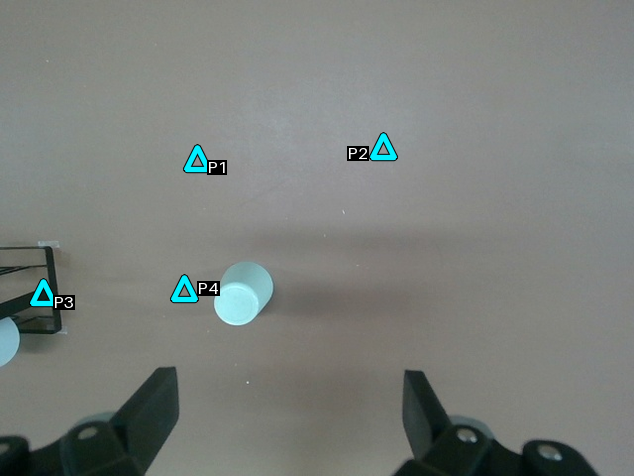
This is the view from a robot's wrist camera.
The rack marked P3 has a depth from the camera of 55.0 centimetres.
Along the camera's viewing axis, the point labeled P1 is 53.5 centimetres out.
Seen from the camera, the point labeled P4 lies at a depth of 56.6 centimetres.
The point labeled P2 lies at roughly 52.7 centimetres from the camera.
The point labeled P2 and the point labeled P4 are 35.2 centimetres apart.
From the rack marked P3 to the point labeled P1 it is 29.8 centimetres.
